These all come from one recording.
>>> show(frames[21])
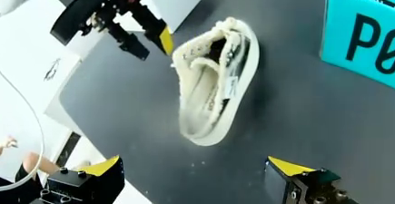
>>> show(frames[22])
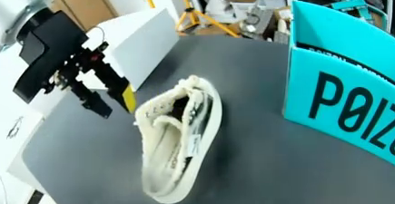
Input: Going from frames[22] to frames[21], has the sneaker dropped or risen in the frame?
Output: risen
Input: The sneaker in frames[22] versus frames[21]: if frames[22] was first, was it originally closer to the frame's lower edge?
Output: yes
